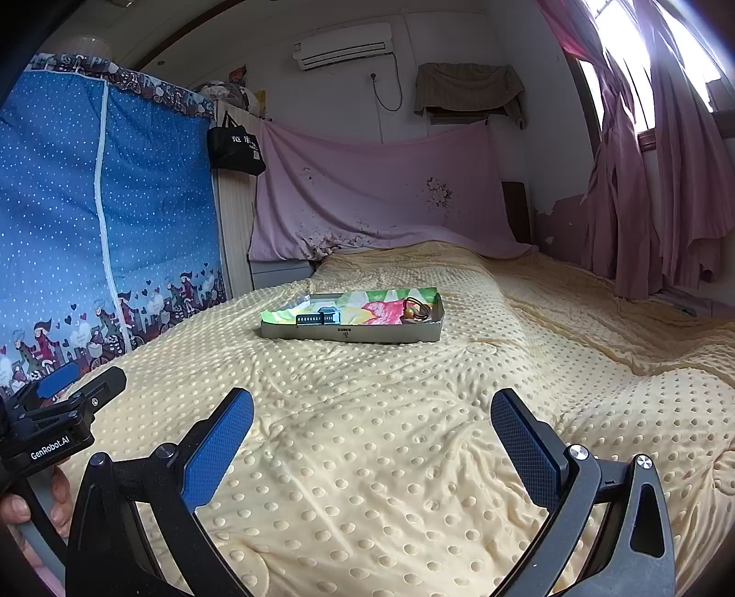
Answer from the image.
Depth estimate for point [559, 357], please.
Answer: 0.460 meters
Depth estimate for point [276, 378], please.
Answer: 0.380 meters
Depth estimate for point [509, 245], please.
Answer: 1.534 meters
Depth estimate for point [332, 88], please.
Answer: 1.730 meters
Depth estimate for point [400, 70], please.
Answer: 1.588 meters
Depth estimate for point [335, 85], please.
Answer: 1.717 meters
